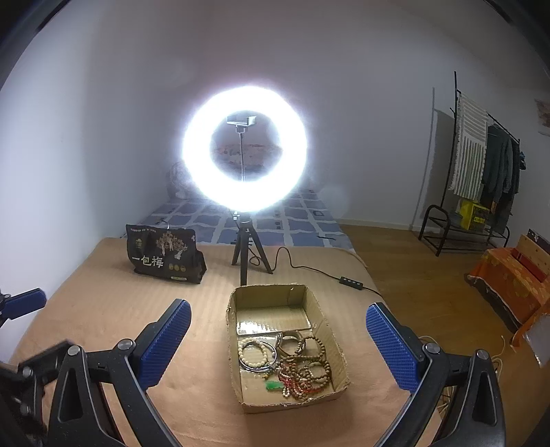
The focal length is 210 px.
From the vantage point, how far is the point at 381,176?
1.71 metres

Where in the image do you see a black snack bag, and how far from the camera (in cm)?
(164, 256), 51.0 cm

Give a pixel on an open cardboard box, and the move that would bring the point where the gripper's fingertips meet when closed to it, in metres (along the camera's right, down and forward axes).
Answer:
(284, 404), offset (0.009, 0.180, 0.086)

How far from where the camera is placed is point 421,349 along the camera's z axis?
0.210ft

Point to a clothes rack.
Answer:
(481,162)

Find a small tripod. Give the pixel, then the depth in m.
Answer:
(244, 246), 0.519 m

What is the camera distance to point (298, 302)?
0.48m

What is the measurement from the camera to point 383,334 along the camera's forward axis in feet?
0.28

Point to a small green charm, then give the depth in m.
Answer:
(273, 385), 0.288 m

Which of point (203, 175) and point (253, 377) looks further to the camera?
point (203, 175)

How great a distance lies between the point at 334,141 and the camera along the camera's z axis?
61.92 inches

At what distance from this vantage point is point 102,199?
617 millimetres

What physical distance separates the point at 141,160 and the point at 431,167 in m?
2.42

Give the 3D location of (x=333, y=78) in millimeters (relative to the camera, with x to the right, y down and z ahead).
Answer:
(464, -1312, 1316)

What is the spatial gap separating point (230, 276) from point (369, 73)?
191.8cm

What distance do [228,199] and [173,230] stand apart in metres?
0.16

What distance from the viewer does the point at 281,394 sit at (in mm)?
277

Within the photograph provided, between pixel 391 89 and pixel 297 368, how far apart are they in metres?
2.09

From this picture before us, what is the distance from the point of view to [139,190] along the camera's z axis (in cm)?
89.1

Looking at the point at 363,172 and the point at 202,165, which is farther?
the point at 363,172

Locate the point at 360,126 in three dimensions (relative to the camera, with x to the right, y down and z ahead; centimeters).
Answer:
(70.6, -95.3, 150.6)

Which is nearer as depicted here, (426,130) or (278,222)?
(278,222)
